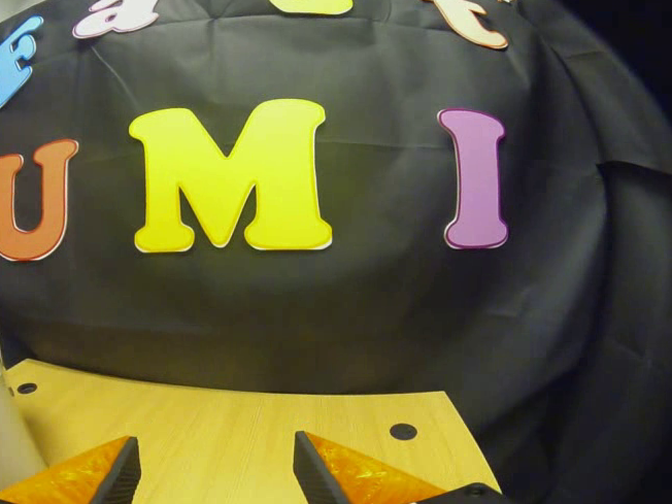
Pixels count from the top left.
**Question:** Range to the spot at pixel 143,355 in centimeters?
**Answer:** 56.9 centimetres

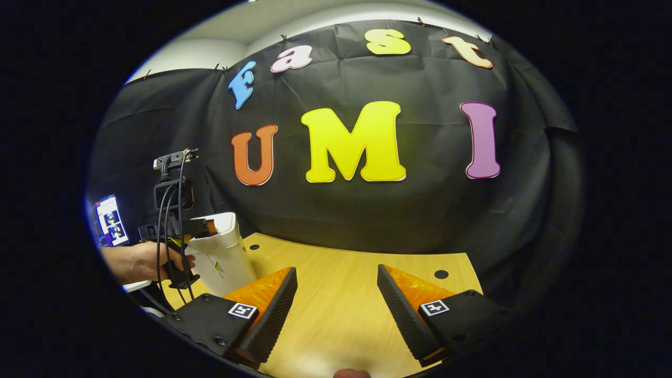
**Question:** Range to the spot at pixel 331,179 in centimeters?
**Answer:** 59.1 centimetres

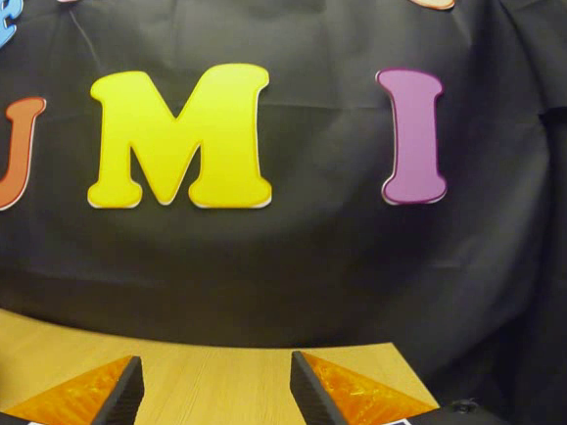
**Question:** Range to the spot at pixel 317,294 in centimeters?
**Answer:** 60.2 centimetres

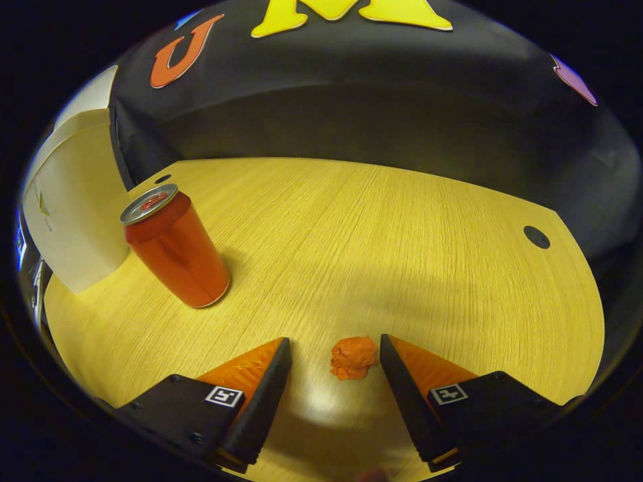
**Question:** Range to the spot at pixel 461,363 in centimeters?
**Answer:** 11.7 centimetres

